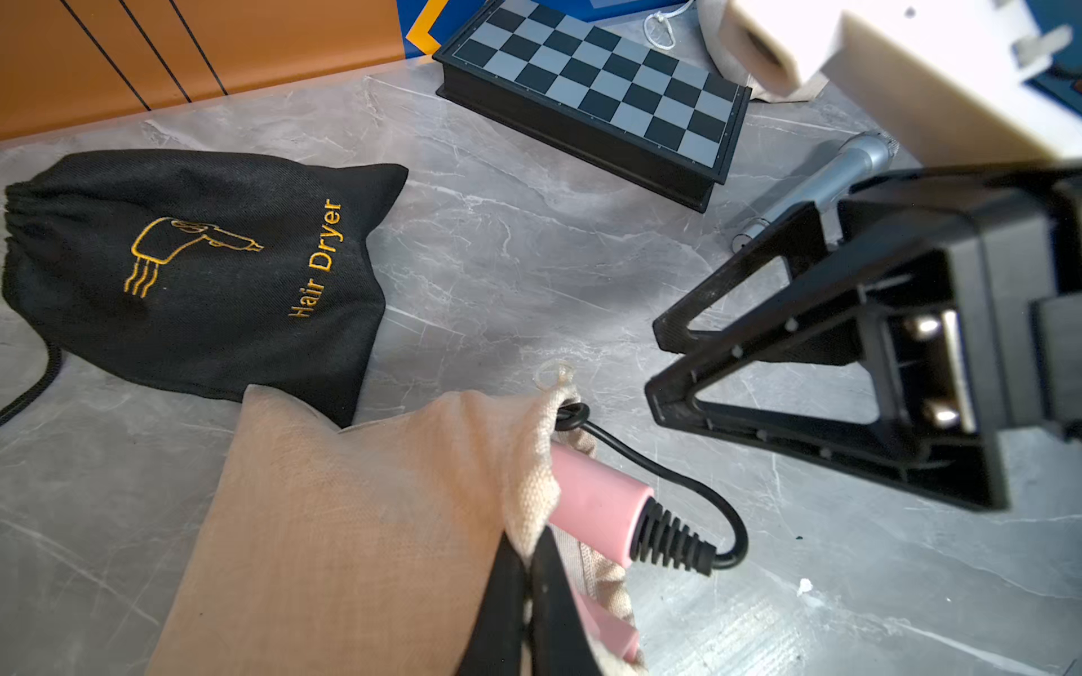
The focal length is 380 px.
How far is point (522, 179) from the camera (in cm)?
38.3
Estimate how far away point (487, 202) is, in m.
0.367
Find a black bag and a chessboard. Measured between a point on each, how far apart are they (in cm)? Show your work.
Black bag: at (189, 266), depth ≈ 22.2 cm
Chessboard: at (531, 64), depth ≈ 40.2 cm
Gap in the image plane ≈ 30.6 cm
Depth gap = 40.2 - 22.2 = 18.0 cm
Total distance = √(gap in the image plane² + depth gap²) = √(30.6² + 18.0²) = 35.5 cm
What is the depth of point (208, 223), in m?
0.253
